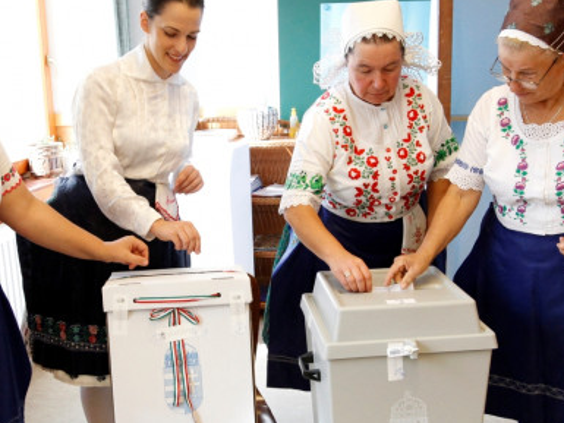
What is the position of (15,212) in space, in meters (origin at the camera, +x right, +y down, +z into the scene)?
(-0.60, 0.00, 1.63)

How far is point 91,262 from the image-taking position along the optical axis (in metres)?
1.91

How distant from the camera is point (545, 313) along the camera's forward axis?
1897 millimetres

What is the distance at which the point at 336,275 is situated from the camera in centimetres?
177

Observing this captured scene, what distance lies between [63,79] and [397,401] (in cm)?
282

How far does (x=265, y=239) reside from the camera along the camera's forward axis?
4.02 meters

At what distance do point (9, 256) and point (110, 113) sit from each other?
142 centimetres

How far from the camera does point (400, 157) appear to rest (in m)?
1.93

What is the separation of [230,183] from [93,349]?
158cm

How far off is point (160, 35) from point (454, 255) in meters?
1.88

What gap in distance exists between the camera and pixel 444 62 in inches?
109

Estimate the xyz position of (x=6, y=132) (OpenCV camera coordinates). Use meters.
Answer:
(-1.31, -0.38, 3.45)

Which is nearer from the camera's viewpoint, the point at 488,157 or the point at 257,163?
the point at 488,157

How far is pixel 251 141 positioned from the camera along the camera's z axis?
3.81m

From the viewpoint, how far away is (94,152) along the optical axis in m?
1.81

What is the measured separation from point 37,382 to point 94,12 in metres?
1.88

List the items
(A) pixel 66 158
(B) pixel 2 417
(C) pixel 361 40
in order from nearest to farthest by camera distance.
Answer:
1. (B) pixel 2 417
2. (C) pixel 361 40
3. (A) pixel 66 158

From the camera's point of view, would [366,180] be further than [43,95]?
No

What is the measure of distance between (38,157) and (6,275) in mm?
671

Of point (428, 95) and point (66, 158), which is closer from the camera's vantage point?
point (428, 95)

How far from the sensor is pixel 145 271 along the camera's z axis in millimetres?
1810

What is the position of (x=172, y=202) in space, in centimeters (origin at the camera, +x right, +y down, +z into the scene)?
(-31, -2, 205)

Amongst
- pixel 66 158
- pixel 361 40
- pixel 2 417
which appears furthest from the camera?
pixel 66 158
